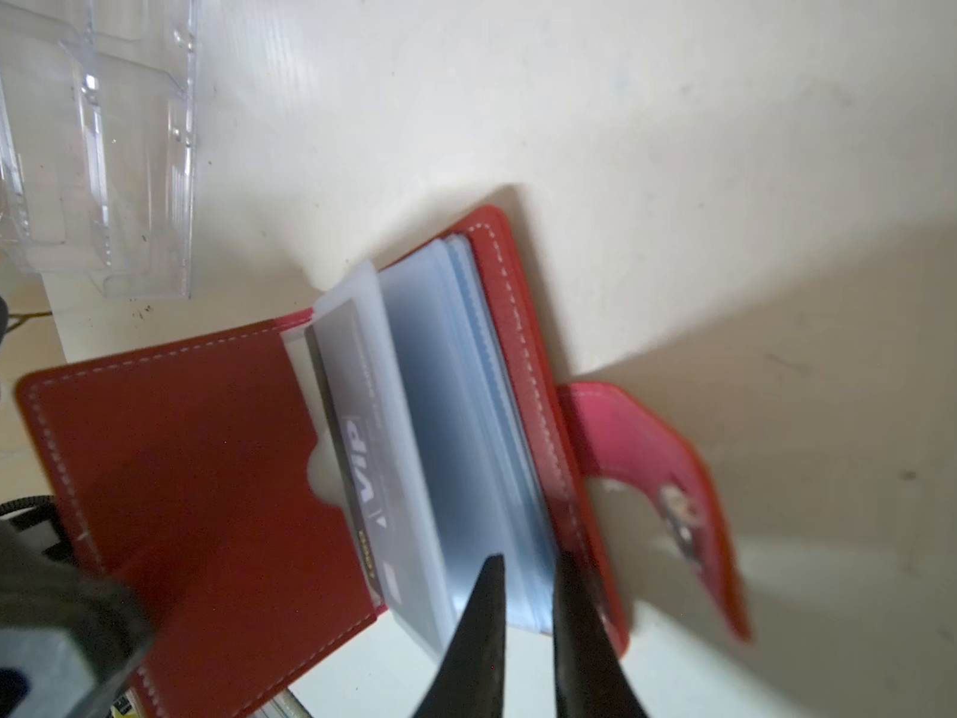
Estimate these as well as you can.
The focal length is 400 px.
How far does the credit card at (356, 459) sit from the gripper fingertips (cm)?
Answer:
6.7
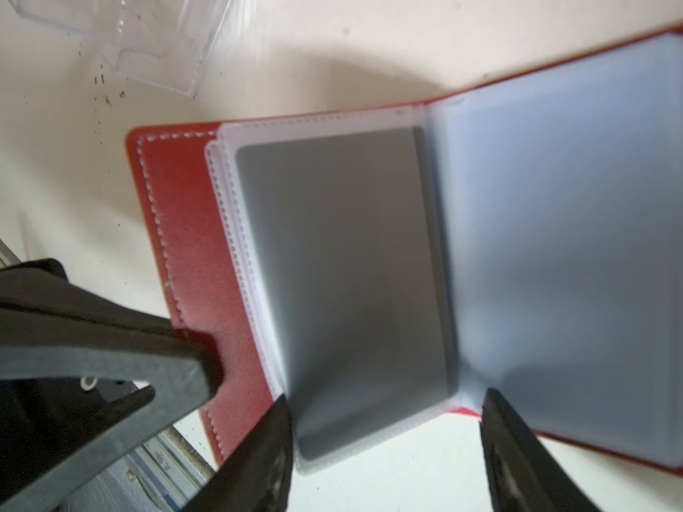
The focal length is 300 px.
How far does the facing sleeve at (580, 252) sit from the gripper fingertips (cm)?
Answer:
7.2
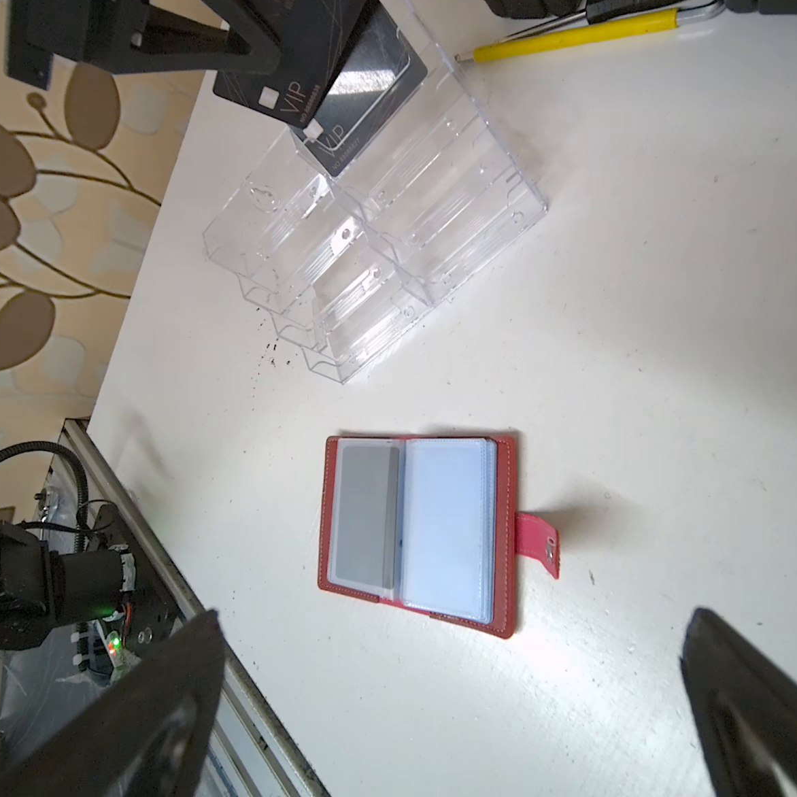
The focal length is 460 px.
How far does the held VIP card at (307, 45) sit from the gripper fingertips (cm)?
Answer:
28.1
